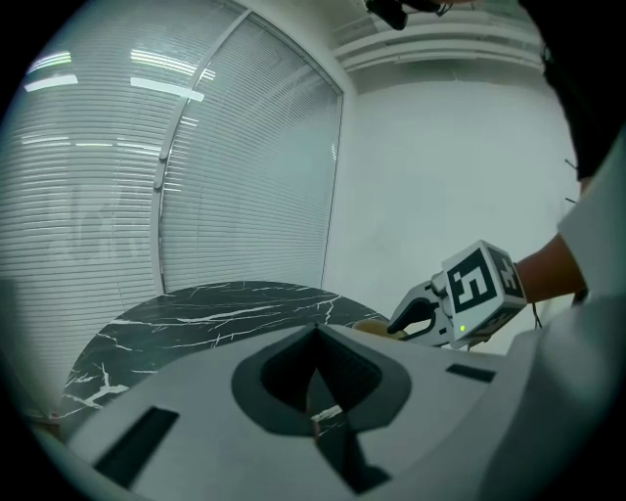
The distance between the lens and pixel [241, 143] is 56.5 centimetres.
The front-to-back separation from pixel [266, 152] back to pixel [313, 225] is 37.2 centimetres.
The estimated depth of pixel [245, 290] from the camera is 53.0 centimetres.
